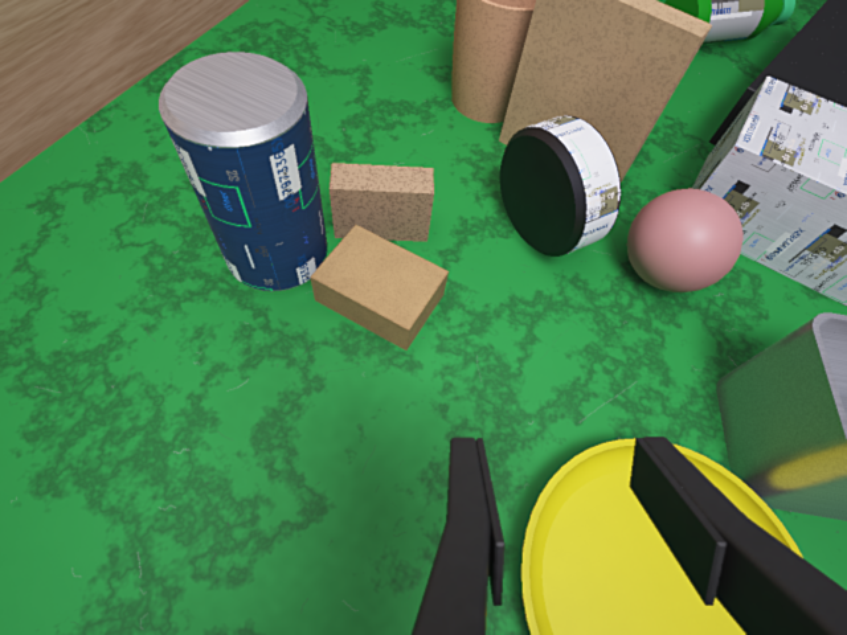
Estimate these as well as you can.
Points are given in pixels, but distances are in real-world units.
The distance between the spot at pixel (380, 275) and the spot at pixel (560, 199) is 4.6 inches.
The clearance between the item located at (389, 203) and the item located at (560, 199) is 2.0 inches.
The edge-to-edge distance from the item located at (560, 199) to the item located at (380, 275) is 2.9 inches.
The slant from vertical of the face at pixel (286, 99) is 89 deg.
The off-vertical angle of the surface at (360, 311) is 1 deg.
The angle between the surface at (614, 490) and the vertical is 90 deg.
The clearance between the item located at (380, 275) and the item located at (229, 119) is 0.4 inches.
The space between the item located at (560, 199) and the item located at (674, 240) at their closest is 0.7 inches.
